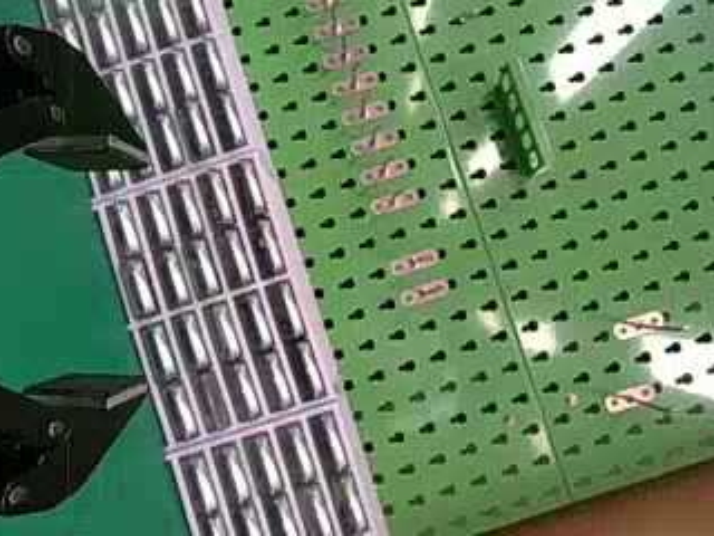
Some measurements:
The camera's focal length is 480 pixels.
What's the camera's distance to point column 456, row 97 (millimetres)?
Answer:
765mm
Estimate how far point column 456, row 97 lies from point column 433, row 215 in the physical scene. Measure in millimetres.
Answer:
193mm
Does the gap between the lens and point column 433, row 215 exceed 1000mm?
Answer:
No
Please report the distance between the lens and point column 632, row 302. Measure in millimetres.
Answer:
740mm
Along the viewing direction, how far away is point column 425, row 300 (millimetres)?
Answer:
749mm
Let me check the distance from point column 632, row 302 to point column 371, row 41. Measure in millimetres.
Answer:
579mm
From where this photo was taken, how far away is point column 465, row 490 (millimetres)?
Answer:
731mm
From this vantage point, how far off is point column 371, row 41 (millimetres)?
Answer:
774mm
